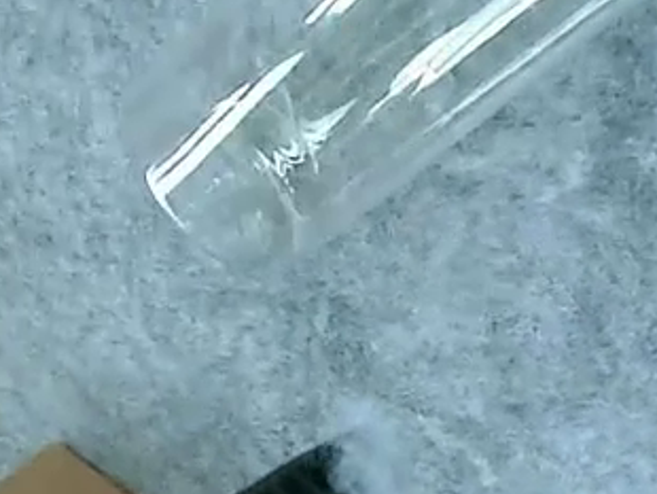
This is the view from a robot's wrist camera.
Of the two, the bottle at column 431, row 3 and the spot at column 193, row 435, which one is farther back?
The spot at column 193, row 435 is the farther one.
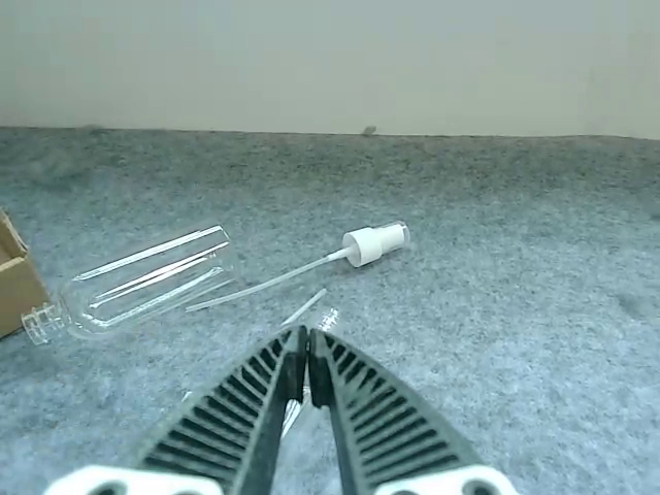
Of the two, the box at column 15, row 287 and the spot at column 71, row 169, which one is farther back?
The spot at column 71, row 169 is the farther one.
